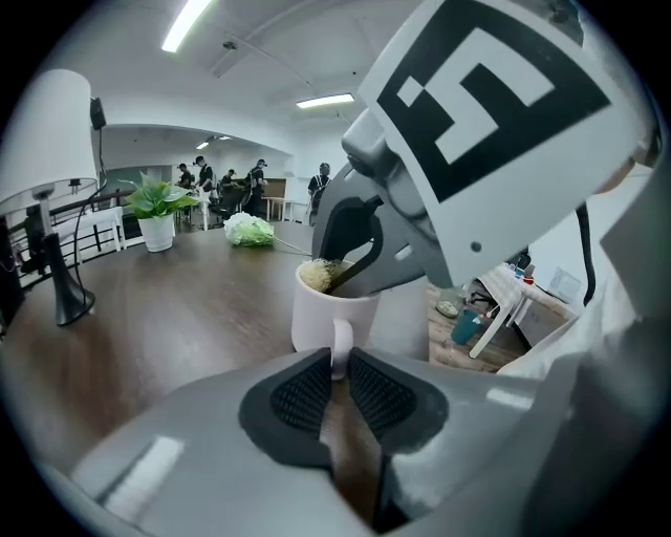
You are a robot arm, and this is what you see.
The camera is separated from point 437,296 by 2.02 m.
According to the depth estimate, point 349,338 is 0.10 m from the camera.
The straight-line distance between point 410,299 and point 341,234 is 0.24 m.
